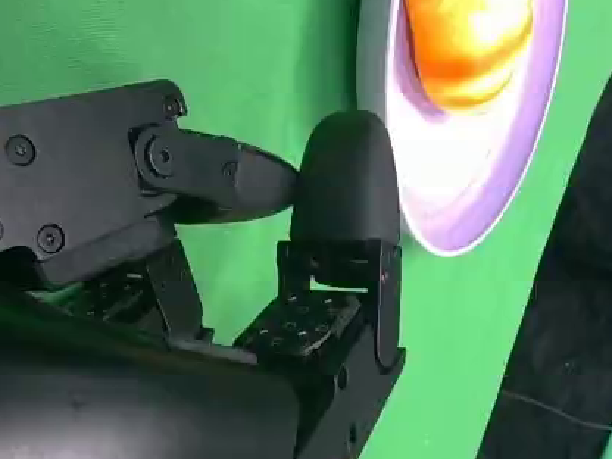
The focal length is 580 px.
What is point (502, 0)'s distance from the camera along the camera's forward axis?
22.9cm

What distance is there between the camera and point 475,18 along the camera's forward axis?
0.752ft

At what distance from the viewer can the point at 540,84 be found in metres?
0.34

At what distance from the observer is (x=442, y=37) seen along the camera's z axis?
0.764 ft
